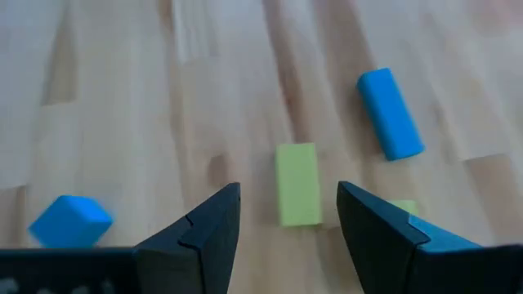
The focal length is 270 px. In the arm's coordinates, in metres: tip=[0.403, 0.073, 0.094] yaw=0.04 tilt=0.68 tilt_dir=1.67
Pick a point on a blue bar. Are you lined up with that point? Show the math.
Blue bar: at (391, 113)
Where the gripper would land if lowered straight down: (285, 211)
Error right in the picture ≈ 0.085 m
Error up in the picture ≈ 0.074 m
Picture right, in the arm's axes = (cos(yaw), sin(yaw)) = (cos(0.04), sin(0.04)) = (0.999, 0.040)
Picture up, in the arm's axes = (-sin(yaw), cos(yaw)) = (-0.040, 0.999)
Move = error right × picture right + error up × picture up = 0.085 × (0.999, 0.040) + 0.074 × (-0.040, 0.999) = (0.082, 0.077) m
New position = tip + move = (0.403, 0.073) + (0.082, 0.077) = (0.485, 0.150) m
Distance to move = √(0.082² + 0.077²) = 0.112 m
Lined up (within 0.02 m)? 0.112 ≥ 0.02, so no
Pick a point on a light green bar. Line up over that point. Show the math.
Light green bar: at (297, 184)
Where the gripper would land if lowered straight down: (285, 211)
Error right in the picture ≈ 0.010 m
Error up in the picture ≈ 0.020 m
Picture right, in the arm's axes = (cos(yaw), sin(yaw)) = (cos(0.04), sin(0.04)) = (0.999, 0.040)
Picture up, in the arm's axes = (-sin(yaw), cos(yaw)) = (-0.040, 0.999)
Move = error right × picture right + error up × picture up = 0.010 × (0.999, 0.040) + 0.020 × (-0.040, 0.999) = (0.009, 0.020) m
New position = tip + move = (0.403, 0.073) + (0.009, 0.020) = (0.412, 0.093) m
Distance to move = √(0.009² + 0.020²) = 0.022 m
Lined up already (within 0.02 m)? 0.022 ≥ 0.02, so no
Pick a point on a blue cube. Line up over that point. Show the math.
Blue cube: at (70, 220)
Where the gripper would land if lowered straight down: (285, 211)
Error right in the picture ≈ -0.144 m
Error up in the picture ≈ -0.009 m
Picture right, in the arm's axes = (cos(yaw), sin(yaw)) = (cos(0.04), sin(0.04)) = (0.999, 0.040)
Picture up, in the arm's axes = (-sin(yaw), cos(yaw)) = (-0.040, 0.999)
Move = error right × picture right + error up × picture up = -0.144 × (0.999, 0.040) + (-0.009) × (-0.040, 0.999) = (-0.143, -0.015) m
New position = tip + move = (0.403, 0.073) + (-0.143, -0.015) = (0.260, 0.058) m
Distance to move = √((-0.143)² + (-0.015)²) = 0.144 m
Lined up already (within 0.02 m)? 0.144 ≥ 0.02, so no
